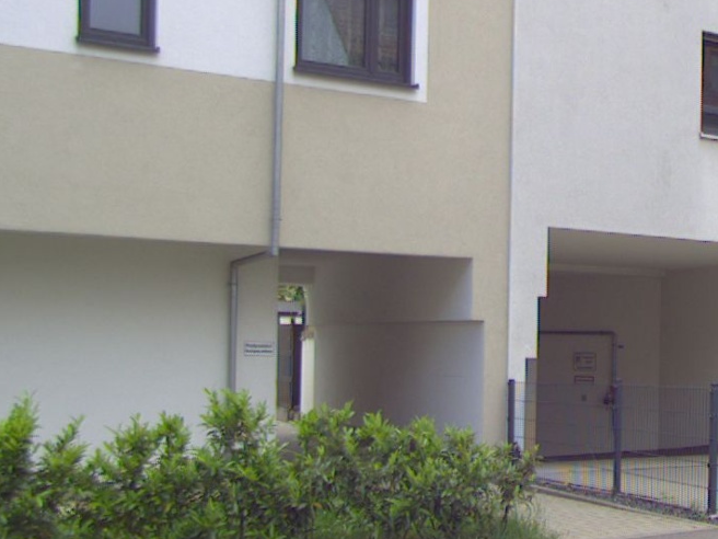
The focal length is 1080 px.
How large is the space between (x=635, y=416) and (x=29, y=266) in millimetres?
11622

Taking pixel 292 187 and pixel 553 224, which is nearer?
pixel 292 187

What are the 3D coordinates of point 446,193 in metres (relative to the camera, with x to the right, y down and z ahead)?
(1.03, -0.84, 12.55)

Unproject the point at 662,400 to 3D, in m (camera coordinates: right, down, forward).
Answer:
(5.55, 2.30, 19.13)

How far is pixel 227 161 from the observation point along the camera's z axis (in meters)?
11.7

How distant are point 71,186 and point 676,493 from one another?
21.2 feet

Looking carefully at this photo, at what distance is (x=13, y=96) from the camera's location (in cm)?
1106

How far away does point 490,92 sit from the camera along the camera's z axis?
41.9ft

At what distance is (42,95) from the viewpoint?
11.1 m

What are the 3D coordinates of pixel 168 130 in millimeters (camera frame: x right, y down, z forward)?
(-1866, -1329, 11496)

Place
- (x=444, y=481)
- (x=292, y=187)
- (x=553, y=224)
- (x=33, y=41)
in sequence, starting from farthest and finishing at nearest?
(x=553, y=224), (x=292, y=187), (x=33, y=41), (x=444, y=481)

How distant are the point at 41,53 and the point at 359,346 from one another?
295 inches

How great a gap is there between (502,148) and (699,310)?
7.06 meters

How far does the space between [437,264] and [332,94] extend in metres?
2.58

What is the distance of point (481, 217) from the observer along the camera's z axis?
12698 mm

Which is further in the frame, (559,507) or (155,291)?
(155,291)

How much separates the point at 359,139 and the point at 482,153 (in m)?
1.53

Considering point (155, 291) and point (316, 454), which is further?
point (155, 291)

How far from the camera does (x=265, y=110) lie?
467 inches

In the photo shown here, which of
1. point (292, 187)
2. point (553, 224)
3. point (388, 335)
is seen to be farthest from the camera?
point (388, 335)

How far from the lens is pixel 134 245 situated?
12.6 metres

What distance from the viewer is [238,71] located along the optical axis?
1180 cm

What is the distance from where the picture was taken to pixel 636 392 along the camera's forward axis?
19690mm
